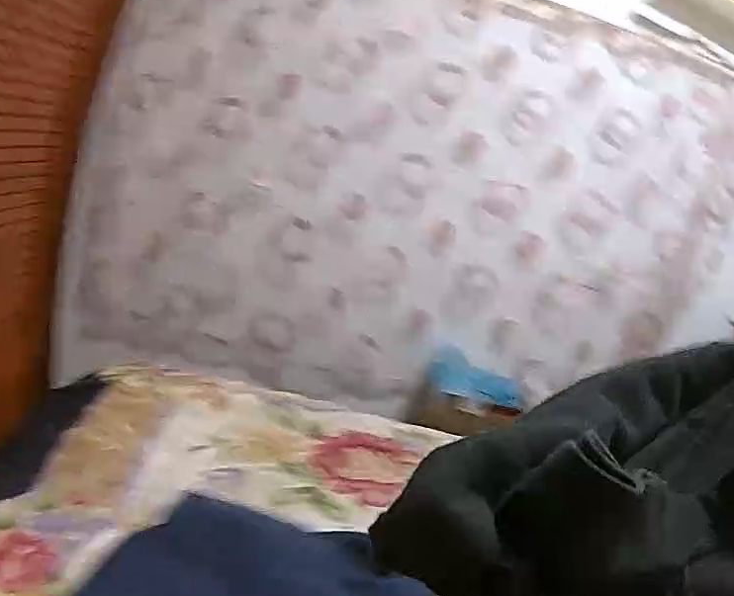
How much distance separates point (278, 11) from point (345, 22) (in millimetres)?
218

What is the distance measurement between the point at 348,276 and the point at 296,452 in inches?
35.15

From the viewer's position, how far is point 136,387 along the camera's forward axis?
46.31 inches

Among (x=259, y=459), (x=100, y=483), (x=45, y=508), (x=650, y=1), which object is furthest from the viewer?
(x=650, y=1)

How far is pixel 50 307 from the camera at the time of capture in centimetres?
107.5

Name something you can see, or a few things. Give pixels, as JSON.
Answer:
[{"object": "small black garment", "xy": [687, 498]}]

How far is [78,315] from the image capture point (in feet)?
6.451

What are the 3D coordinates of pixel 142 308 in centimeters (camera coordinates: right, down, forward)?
(-76.0, 0.2, 196.7)

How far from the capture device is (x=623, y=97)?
1.846m

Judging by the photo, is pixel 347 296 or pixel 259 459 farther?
pixel 347 296

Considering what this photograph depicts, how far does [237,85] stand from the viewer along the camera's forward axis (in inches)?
72.31

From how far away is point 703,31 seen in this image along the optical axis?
1.755 m

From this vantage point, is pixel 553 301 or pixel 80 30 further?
pixel 553 301

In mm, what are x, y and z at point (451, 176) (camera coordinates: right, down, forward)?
(254, -393, 1918)

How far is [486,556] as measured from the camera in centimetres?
11.0

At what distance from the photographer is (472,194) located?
1.929 meters

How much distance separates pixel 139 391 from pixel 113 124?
1.091 meters

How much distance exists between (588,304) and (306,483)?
1305 millimetres
